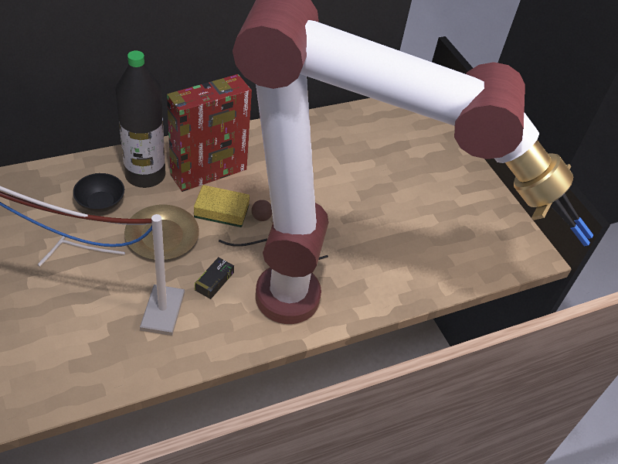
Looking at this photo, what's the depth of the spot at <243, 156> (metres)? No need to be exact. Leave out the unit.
1.6

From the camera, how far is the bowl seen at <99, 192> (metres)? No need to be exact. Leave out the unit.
1.6

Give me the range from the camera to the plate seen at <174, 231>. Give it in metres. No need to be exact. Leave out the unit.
1.5

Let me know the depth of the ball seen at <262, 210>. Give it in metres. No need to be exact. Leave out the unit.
1.5

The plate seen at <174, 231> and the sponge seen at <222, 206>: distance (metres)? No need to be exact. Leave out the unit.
0.1

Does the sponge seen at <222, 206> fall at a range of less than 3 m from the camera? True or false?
true

